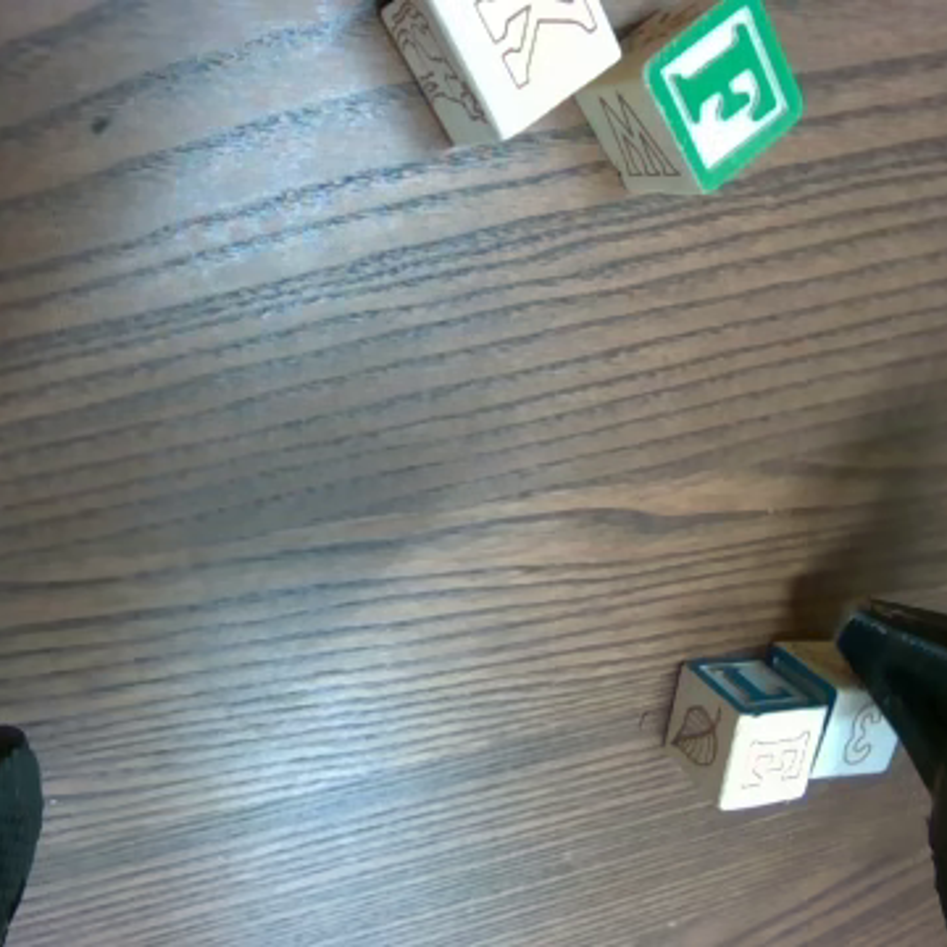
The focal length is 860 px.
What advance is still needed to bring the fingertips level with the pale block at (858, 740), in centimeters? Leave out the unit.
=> 11.7
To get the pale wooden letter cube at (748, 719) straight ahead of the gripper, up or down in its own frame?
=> down
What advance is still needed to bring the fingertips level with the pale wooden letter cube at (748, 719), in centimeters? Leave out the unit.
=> 10.5
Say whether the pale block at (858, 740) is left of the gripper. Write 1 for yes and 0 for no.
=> 0
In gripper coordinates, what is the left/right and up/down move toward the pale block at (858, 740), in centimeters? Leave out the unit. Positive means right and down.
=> 11.2, 10.5
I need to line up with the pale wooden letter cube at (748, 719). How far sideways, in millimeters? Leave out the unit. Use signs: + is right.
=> 74
